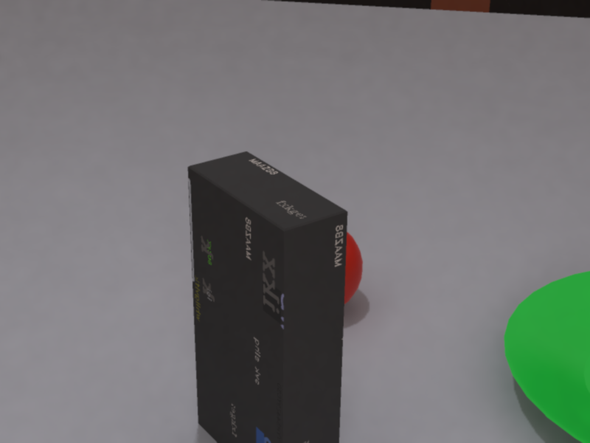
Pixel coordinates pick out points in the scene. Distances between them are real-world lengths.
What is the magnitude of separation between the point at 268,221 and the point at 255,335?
7.2 cm

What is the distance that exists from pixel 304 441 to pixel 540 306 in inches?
9.37

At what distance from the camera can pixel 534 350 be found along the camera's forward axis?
26.06 inches

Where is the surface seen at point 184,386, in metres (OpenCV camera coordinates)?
(-0.070, 0.105, 0.651)

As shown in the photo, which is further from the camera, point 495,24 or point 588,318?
point 495,24

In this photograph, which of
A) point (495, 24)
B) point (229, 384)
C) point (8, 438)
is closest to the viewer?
point (229, 384)

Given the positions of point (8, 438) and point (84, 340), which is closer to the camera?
point (8, 438)

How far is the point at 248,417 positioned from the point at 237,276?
84 millimetres

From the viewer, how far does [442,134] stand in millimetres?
1043

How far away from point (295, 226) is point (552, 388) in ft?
0.787

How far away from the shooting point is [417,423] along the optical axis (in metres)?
0.619

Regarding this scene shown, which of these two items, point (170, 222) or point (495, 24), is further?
point (495, 24)

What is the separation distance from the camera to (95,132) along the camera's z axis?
1.037 metres

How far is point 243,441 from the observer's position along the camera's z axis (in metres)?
0.569

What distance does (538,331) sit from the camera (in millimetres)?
681

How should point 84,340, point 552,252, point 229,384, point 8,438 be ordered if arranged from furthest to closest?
point 552,252 → point 84,340 → point 8,438 → point 229,384

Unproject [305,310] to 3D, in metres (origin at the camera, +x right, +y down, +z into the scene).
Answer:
(0.005, 0.044, 0.503)

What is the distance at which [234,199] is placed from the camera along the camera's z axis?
19.95 inches

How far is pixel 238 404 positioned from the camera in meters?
0.563

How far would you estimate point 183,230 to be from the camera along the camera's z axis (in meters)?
0.844

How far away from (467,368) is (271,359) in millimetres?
201

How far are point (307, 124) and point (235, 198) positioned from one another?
0.565 metres

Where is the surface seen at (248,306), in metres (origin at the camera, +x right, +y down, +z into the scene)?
(-0.024, 0.043, 0.523)
